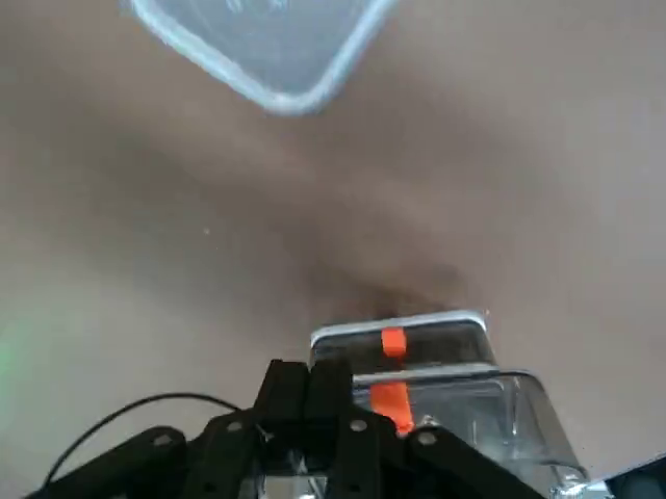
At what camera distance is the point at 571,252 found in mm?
256

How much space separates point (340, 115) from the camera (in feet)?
0.711

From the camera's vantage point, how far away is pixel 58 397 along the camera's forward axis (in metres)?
0.383

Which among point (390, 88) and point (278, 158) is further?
point (278, 158)

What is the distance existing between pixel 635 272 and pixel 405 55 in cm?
20.6

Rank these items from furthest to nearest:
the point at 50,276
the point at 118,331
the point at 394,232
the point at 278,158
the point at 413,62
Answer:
1. the point at 118,331
2. the point at 50,276
3. the point at 394,232
4. the point at 278,158
5. the point at 413,62

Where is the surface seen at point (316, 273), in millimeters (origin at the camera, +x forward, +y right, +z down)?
(279, -13, 14)

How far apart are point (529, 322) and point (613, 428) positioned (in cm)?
16.6

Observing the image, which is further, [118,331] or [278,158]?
[118,331]

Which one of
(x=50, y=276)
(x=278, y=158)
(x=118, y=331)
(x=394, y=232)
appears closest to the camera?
(x=278, y=158)

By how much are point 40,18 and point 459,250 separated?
26.1 cm

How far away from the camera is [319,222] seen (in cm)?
25.5

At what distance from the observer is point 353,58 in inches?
7.84

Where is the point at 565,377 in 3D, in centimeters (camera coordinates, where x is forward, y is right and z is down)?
(32.3, 18.6, 10.1)

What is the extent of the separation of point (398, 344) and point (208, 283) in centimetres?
14.0

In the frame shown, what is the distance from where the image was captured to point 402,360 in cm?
26.9

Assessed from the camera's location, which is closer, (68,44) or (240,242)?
(68,44)

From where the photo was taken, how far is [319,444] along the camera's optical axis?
112 mm

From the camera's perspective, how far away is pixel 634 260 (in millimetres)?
256

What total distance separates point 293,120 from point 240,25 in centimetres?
5.1

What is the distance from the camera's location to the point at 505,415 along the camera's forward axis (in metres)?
0.223

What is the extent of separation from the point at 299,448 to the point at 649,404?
0.361 m

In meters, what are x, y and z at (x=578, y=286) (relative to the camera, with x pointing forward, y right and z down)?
(0.271, 0.164, 0.022)
